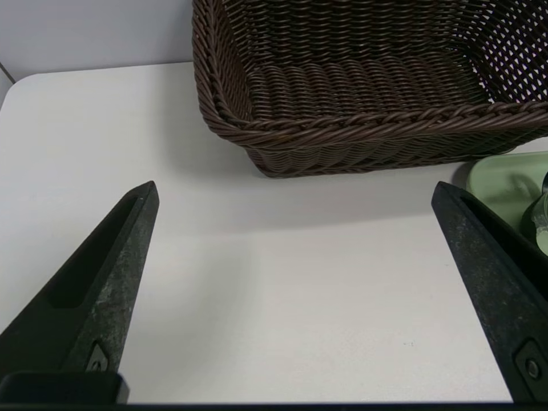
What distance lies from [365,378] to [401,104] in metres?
0.243

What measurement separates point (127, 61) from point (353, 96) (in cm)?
24.2

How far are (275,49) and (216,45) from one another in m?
0.114

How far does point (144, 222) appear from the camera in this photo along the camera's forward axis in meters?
0.105

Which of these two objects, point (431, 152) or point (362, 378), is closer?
point (362, 378)

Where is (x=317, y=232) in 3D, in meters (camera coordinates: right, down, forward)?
(0.034, 0.021, 0.296)

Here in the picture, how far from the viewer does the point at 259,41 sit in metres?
0.360

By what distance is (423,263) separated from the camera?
28.3 cm

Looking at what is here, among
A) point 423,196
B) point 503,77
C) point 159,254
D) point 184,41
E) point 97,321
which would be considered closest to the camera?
point 97,321

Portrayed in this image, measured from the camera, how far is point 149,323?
0.853ft

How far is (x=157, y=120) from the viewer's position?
355 mm

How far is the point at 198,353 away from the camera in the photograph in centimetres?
25.1

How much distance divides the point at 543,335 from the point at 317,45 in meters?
0.351

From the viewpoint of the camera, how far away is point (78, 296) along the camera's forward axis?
7.3cm

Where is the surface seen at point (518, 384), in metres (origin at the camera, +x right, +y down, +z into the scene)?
(0.053, 0.039, 0.081)

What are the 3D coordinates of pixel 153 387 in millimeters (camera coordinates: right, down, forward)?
(-80, 120, 240)

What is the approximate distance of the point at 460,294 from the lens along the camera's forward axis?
27.1cm

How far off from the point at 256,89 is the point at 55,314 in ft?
1.052

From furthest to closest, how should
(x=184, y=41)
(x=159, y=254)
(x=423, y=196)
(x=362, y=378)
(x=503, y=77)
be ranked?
(x=184, y=41) → (x=503, y=77) → (x=423, y=196) → (x=159, y=254) → (x=362, y=378)

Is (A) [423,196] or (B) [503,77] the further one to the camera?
(B) [503,77]

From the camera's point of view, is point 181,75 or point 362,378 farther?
point 181,75

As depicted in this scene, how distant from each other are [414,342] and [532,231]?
0.389ft

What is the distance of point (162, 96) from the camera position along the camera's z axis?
37.1 centimetres
